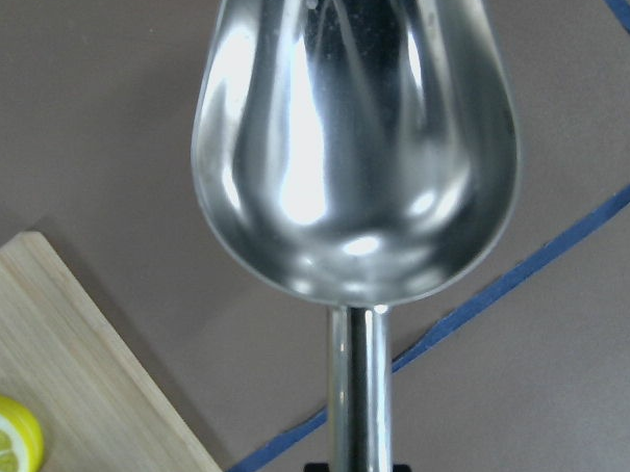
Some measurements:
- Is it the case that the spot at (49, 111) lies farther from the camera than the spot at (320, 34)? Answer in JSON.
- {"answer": true}
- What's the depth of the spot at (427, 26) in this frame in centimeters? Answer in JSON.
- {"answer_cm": 13.7}
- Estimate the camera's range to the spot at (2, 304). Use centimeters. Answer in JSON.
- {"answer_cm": 26.1}
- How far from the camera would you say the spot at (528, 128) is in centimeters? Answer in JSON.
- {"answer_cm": 27.3}
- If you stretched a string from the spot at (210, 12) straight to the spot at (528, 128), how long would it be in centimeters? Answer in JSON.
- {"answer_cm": 19.1}
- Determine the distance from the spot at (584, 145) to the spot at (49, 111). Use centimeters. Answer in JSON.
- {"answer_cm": 30.5}
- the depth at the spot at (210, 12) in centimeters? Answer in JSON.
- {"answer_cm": 27.1}
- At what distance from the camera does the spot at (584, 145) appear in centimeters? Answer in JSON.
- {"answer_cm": 27.3}
